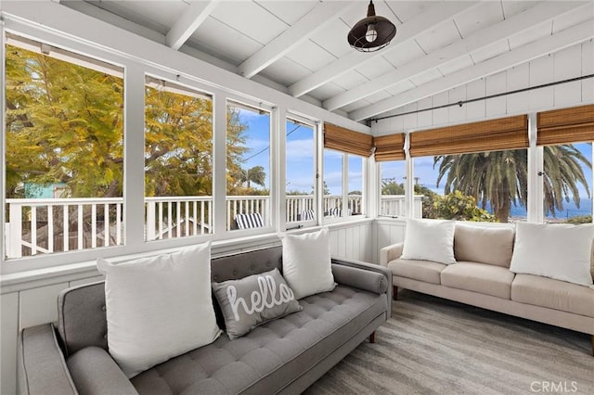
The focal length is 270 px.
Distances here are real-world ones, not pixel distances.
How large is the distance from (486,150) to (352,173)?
5.77 ft

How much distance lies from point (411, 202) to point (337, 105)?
1884mm

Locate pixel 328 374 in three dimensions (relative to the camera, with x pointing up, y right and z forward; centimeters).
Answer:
(-124, 22, 190)

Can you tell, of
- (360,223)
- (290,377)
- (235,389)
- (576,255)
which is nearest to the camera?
(235,389)

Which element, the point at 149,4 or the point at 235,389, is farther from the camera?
the point at 149,4

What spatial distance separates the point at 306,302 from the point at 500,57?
3256 mm

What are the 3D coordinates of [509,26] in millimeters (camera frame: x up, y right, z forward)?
(1502, 1861, 2375)

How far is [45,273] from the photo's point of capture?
1486 millimetres

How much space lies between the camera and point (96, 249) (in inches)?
69.6

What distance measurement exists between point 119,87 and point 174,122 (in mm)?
1338

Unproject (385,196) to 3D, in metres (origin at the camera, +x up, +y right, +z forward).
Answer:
(0.02, 1.46, 4.47)

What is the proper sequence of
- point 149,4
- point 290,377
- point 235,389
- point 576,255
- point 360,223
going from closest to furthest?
1. point 235,389
2. point 290,377
3. point 149,4
4. point 576,255
5. point 360,223

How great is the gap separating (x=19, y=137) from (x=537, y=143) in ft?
16.9

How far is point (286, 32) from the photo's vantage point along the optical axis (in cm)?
224

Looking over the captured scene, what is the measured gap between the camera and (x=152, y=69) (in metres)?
2.02

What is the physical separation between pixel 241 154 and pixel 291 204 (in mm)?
1722

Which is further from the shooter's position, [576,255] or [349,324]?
[576,255]

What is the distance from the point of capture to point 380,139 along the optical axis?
14.3ft

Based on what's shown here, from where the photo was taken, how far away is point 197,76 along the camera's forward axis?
2.22m

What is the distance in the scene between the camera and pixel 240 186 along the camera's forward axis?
4035mm

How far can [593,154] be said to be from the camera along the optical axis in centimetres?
288

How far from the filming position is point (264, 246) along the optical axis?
2.69 meters

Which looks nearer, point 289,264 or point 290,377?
point 290,377
